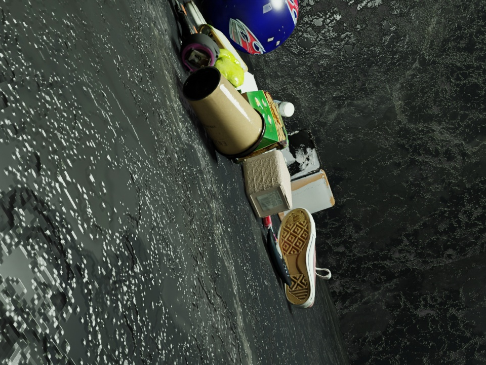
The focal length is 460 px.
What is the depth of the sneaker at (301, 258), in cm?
108.7
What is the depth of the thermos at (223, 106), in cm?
69.6
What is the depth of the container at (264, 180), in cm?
97.5
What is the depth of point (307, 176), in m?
1.324
